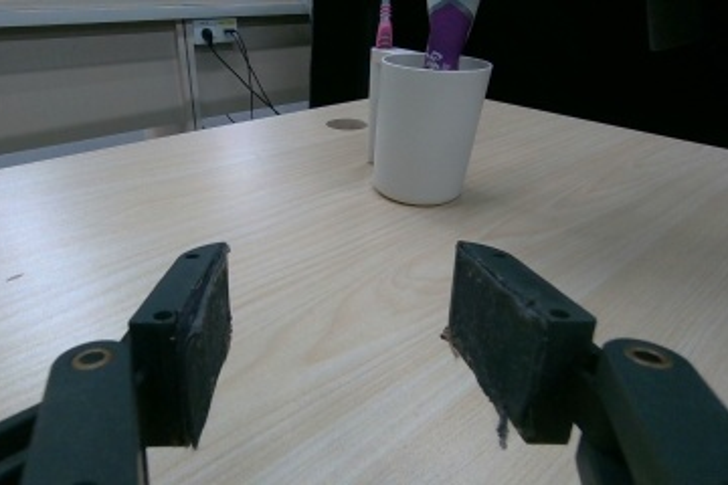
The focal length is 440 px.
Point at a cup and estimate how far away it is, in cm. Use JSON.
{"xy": [431, 100], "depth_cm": 28.2}
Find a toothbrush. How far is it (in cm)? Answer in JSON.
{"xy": [387, 31], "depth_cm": 35.1}
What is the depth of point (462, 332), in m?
0.10
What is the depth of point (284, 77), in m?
1.80
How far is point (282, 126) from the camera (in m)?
0.50
